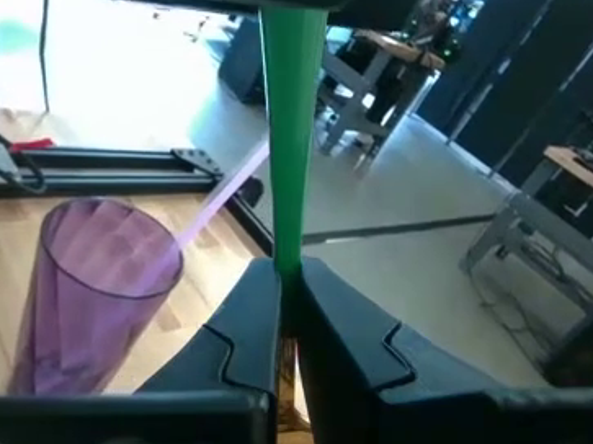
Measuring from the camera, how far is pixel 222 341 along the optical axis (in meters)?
0.07

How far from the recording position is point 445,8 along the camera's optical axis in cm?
384.1

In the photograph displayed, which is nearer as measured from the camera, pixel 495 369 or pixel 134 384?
pixel 134 384

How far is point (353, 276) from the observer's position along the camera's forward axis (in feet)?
8.36

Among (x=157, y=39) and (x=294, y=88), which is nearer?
(x=294, y=88)

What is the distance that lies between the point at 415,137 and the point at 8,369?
16.659ft

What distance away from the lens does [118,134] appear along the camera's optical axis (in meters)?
0.73

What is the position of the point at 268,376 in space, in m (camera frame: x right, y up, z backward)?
(-0.003, -0.018, -0.064)

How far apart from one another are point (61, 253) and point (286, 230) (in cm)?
27.4

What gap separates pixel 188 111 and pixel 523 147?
3060 mm

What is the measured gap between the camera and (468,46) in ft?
16.35

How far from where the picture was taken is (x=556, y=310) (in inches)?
127.08

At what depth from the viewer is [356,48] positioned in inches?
138.87

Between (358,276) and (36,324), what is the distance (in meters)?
2.31

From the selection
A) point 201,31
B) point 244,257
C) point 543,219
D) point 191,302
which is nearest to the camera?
point 191,302

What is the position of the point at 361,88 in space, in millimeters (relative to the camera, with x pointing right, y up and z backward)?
(412, 858, -3437)

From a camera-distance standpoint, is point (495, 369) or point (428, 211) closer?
point (495, 369)

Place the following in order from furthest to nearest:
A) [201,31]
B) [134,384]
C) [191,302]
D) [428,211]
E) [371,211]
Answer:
[201,31]
[428,211]
[371,211]
[191,302]
[134,384]

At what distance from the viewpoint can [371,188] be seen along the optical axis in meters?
3.59

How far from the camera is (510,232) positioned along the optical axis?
318.4 cm

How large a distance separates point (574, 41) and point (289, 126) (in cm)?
508.6

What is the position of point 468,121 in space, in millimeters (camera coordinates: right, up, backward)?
(1568, 933, -5033)

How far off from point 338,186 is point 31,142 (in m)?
2.83
